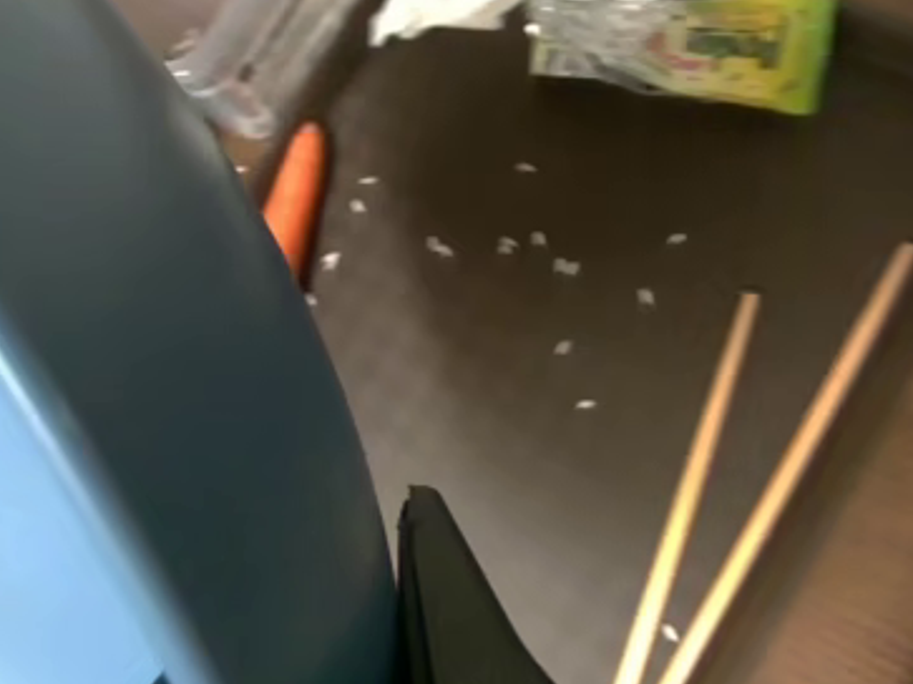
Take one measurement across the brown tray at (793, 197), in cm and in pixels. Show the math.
True size ~ 27.8 cm
Edge pixels: (334, 133), (876, 435)
Size in pixels = sqrt((876 - 334)**2 + (435 - 133)**2) = 620 px
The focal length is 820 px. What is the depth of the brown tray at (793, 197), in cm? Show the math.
Distance = focal length * true size / size in pixels = 820 * 27.8 / 620 = 36.8 cm
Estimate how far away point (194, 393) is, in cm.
6.2
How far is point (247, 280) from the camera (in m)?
0.07
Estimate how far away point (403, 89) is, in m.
0.43
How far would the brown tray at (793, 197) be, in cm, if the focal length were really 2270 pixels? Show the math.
Distance = focal length * true size / size in pixels = 2270 * 27.8 / 620 = 101.8 cm
